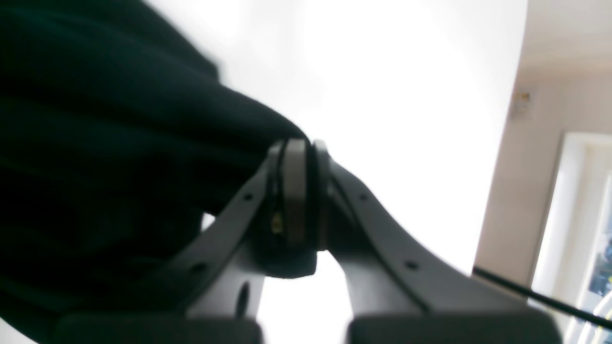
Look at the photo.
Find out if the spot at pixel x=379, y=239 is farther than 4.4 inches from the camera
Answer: No
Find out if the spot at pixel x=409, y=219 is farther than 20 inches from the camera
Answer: No
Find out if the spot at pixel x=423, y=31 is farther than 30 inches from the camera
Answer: No
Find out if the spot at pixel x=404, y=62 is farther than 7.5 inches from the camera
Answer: Yes
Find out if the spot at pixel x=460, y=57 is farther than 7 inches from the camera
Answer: Yes
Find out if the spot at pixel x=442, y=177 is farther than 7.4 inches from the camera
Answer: Yes
